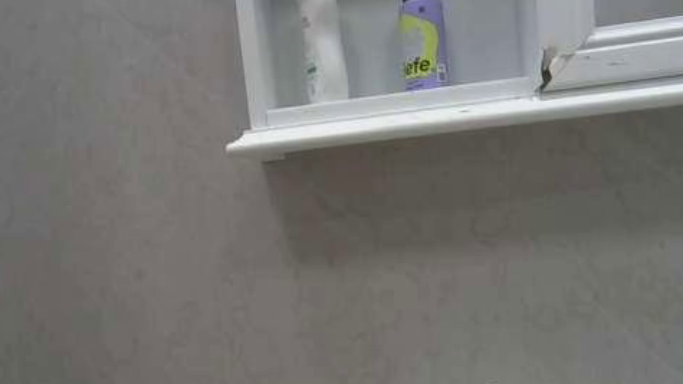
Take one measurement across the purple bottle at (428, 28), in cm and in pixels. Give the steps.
Physical span: about 4.4 cm
Opposite edges: (401, 30), (445, 27)
Span in the image = sqrt((445 - 401)^2 + (30 - 27)^2) = 44 px
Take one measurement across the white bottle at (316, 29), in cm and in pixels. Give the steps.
Physical span: about 3.6 cm
Opposite edges: (303, 31), (338, 26)
Span in the image = sqrt((338 - 303)^2 + (31 - 26)^2) = 35 px
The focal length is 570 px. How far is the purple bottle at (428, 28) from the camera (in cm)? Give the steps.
Depth = focal length * physical span / span in the image = 570 * 4.4 / 44 = 57.0 cm
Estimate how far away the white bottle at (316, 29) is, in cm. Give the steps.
Depth = focal length * physical span / span in the image = 570 * 3.6 / 35 = 58.6 cm
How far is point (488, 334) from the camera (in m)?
0.66
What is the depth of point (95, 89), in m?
0.68
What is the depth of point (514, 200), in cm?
63.0
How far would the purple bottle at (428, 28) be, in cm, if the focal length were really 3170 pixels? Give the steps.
Depth = focal length * physical span / span in the image = 3170 * 4.4 / 44 = 317.0 cm
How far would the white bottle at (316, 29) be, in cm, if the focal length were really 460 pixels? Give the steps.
Depth = focal length * physical span / span in the image = 460 * 3.6 / 35 = 47.3 cm
